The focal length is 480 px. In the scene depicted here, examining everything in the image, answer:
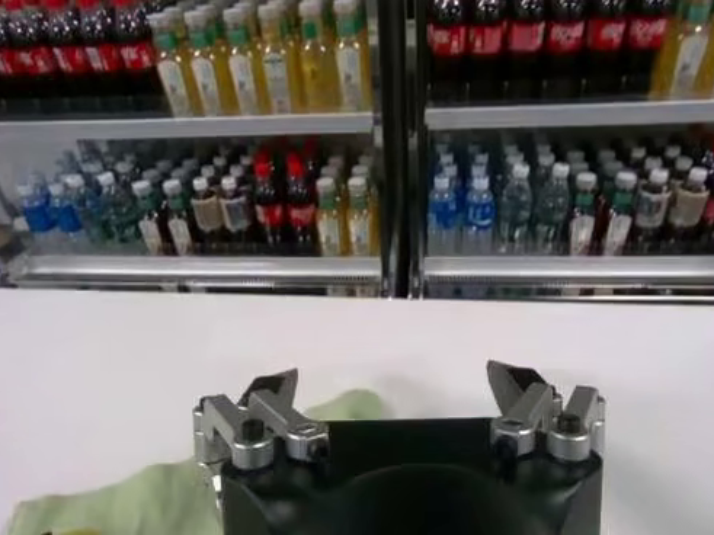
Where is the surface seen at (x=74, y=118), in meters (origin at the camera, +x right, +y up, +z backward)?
(-0.601, 0.318, -1.061)

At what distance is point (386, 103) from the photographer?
0.872m

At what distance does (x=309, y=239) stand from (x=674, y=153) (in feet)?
2.758

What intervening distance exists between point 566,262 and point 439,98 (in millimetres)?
446

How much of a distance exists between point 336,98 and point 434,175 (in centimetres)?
27.2

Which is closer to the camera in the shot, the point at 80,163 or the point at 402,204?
the point at 402,204

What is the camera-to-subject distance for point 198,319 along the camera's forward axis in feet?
1.012

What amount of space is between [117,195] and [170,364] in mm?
1016

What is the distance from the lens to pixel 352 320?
0.975 feet

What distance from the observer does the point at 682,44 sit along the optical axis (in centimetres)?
83.5

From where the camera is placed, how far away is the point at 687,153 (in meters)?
1.023

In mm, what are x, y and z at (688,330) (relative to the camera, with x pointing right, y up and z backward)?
(195, -37, -271)

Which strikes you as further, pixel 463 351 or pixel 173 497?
pixel 463 351

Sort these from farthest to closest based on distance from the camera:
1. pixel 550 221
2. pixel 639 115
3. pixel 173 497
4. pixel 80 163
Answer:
pixel 80 163 > pixel 550 221 > pixel 639 115 > pixel 173 497

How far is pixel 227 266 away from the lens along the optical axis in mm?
1147

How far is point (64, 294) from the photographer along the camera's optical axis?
1.124ft

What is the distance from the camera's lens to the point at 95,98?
1.061 meters

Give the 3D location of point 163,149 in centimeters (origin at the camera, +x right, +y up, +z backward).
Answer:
(-50.9, 31.2, -130.3)

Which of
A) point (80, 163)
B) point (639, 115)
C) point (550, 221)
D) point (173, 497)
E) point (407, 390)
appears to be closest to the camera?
point (173, 497)

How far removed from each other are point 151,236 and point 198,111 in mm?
337

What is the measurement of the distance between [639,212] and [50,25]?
1.255 metres

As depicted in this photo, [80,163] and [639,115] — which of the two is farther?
[80,163]

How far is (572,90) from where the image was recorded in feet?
3.002
